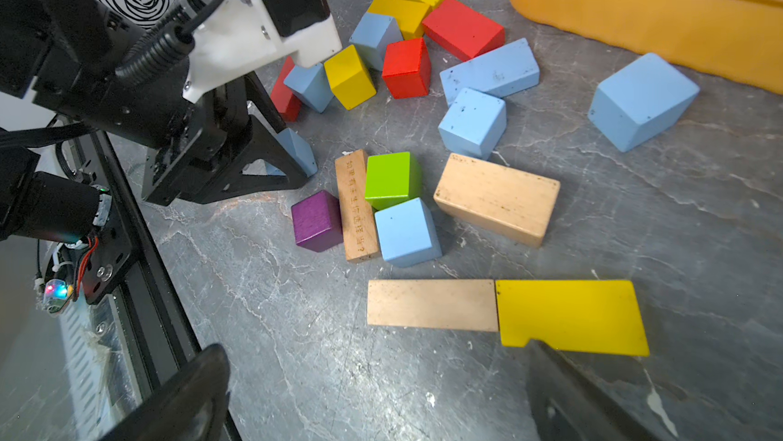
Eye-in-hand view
If the image were flipped vertically, which would be further left, the blue cube at column 474, row 121 or the light-blue cube at column 641, row 98?
Options: the light-blue cube | the blue cube
the blue cube
From the wrist camera's view, which side of the blue block at column 501, row 72 faces away from the gripper: left or right?
Options: left | right
right
Looking from the camera, where would a wedge on the light-blue cube at column 641, row 98 stop it from drifting sideways into the blue block at column 501, row 72, left or right?
Options: right | left
left
